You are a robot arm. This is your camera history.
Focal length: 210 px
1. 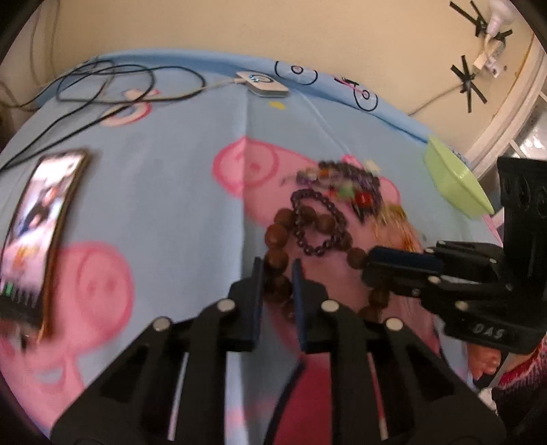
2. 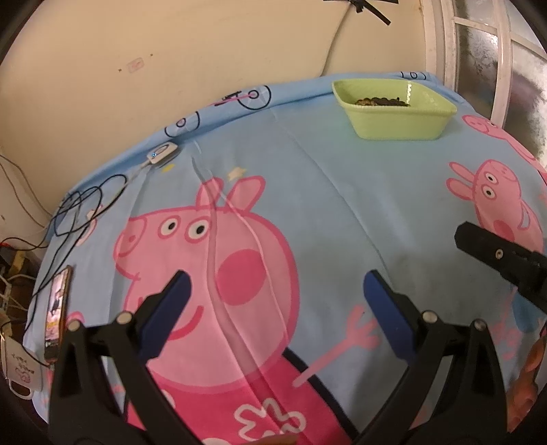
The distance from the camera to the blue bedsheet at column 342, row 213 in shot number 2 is 18 cm.
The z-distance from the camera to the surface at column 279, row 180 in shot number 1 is 17 cm.
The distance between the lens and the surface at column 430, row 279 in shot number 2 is 12 cm.
